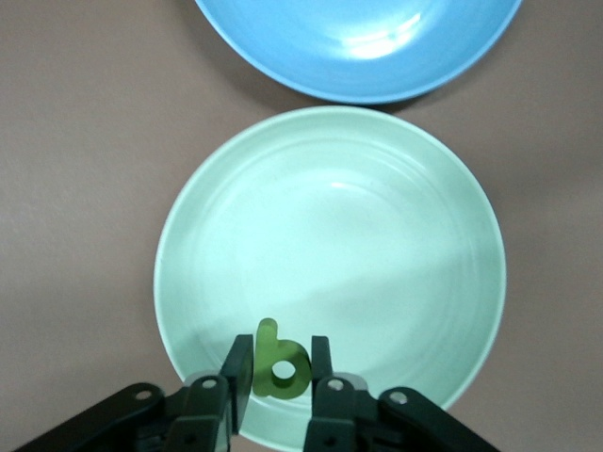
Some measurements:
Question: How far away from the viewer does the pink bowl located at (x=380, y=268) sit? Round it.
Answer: I can't tell, because I don't see any pink bowl.

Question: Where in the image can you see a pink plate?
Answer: I can't tell, because I don't see any pink plate.

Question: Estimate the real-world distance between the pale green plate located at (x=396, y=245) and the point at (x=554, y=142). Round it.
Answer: roughly 12 cm

